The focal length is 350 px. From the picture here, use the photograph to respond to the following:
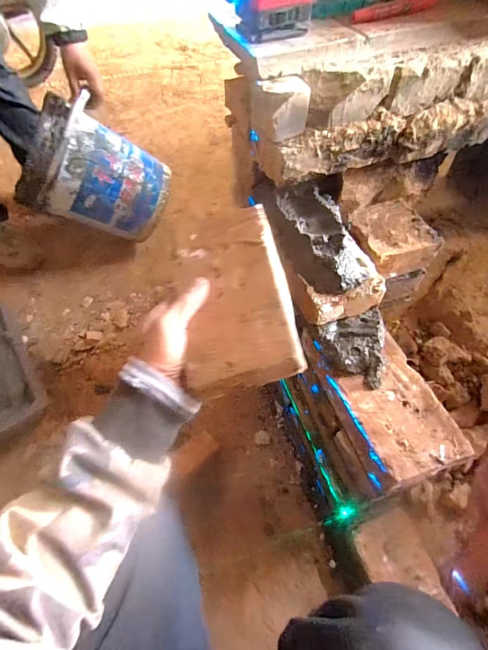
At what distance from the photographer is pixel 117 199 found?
932mm

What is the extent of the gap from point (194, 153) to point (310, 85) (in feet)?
3.704

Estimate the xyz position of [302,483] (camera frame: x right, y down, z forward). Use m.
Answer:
(0.123, 0.330, 0.719)

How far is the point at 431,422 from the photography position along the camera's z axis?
0.413 meters

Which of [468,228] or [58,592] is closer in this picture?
[58,592]

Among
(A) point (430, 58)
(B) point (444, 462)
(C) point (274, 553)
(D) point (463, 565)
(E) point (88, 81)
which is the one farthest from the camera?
(E) point (88, 81)

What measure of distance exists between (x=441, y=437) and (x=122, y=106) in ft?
6.479

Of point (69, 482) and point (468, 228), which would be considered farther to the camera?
point (468, 228)

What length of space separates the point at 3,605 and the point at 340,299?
424 mm

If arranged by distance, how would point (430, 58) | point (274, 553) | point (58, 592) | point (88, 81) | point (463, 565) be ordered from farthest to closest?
point (88, 81), point (274, 553), point (430, 58), point (463, 565), point (58, 592)

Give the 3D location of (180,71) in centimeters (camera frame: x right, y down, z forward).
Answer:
(-36.0, -142.8, 194.7)

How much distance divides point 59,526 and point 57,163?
83.6 centimetres

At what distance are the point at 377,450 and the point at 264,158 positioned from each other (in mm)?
400

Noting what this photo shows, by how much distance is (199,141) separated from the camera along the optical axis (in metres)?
1.497

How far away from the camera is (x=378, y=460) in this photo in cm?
39.3

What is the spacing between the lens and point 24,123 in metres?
1.040

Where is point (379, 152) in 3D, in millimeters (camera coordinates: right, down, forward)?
(191, -243, 487)

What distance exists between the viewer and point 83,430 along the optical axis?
292mm

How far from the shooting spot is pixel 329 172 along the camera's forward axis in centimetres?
48.4

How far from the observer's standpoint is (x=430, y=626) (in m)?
0.252

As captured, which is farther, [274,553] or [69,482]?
[274,553]

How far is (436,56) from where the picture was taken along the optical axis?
0.435 m

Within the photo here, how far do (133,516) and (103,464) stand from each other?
51 mm
